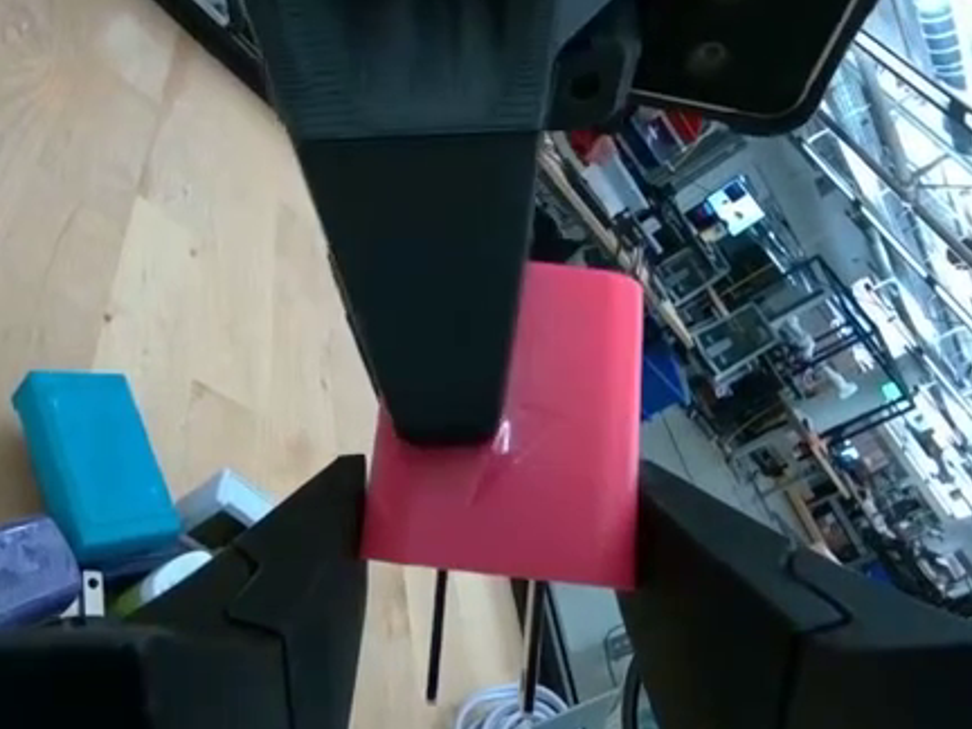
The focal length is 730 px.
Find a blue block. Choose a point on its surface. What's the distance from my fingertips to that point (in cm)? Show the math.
Where the fingertips would meet: pixel (483, 484), depth ≈ 10.9 cm
Blue block: pixel (91, 453), depth ≈ 22.6 cm
Forward = object depth - fingertip depth = 22.6 - 10.9 = 11.7 cm
Right of the fingertips ≈ -11.1 cm
Down from the fingertips ≈ 1.1 cm
Straight-line distance = sqrt(forward^2 + right^2 + down^2) = sqrt(11.7^2 + (-11.1)^2 + 1.1^2) = 16.2 cm
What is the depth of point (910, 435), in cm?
454.0
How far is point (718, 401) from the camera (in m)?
5.052
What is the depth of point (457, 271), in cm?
7.4
